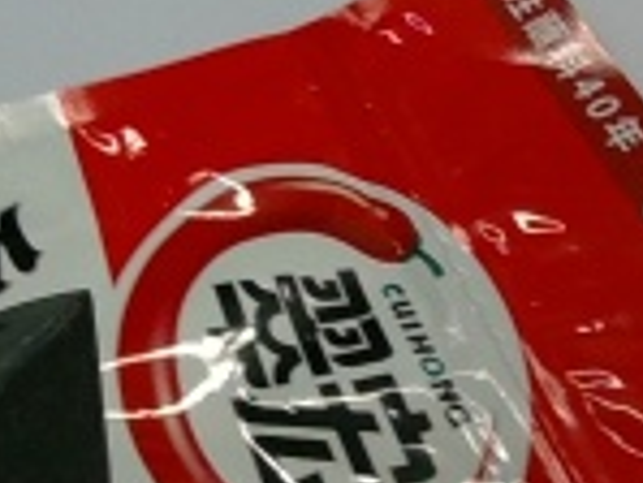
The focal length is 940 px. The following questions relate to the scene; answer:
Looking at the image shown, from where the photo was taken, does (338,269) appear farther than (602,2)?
No

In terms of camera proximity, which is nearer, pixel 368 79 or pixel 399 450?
pixel 399 450

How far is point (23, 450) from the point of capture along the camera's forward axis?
80mm

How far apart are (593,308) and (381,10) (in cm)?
8.2

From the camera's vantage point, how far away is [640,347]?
144 millimetres

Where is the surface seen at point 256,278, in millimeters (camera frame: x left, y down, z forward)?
(11, 6, 163)

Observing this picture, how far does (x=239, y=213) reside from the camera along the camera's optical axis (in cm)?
17.3

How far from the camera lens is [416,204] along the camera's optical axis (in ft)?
0.56

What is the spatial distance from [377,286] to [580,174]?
4.2 centimetres

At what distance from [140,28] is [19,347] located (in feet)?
0.45

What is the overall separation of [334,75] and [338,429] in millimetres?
78

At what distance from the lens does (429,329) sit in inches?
6.05

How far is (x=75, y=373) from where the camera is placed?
9.0cm

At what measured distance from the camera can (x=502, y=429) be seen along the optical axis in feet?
0.46

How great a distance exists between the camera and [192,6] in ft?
0.69

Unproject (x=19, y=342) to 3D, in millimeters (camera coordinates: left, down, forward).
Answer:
(26, 9, 84)

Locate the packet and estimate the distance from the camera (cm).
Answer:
[403,295], 15.9 cm

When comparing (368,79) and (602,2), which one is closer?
(368,79)
